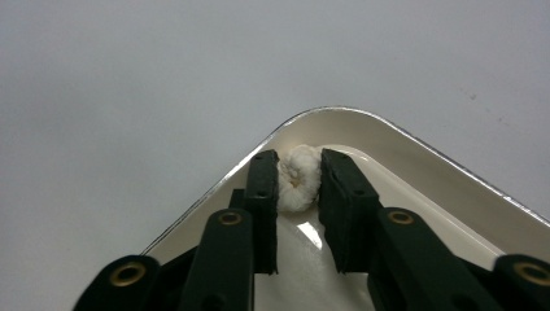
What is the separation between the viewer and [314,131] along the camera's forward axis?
11.7cm

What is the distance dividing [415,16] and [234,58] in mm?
104

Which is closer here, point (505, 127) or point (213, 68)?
point (505, 127)

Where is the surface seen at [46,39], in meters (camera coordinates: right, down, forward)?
(-0.151, -0.077, 0.185)

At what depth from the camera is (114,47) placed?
173 millimetres

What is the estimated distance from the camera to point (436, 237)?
6.0 centimetres

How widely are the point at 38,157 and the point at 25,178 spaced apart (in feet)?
0.037

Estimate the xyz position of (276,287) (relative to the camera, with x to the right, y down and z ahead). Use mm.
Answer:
(1, 47, 100)

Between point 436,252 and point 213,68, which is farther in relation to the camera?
point 213,68

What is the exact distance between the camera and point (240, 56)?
15.7cm

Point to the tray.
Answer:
(415, 161)

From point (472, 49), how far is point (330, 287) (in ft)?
0.441

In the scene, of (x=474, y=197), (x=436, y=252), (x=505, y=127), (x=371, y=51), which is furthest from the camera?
(x=371, y=51)

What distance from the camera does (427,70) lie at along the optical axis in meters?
0.138

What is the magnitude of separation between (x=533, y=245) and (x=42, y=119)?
223 mm

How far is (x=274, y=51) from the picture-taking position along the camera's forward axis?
0.156m

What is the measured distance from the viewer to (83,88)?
16.0 centimetres

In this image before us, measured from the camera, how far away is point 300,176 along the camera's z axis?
0.297 ft
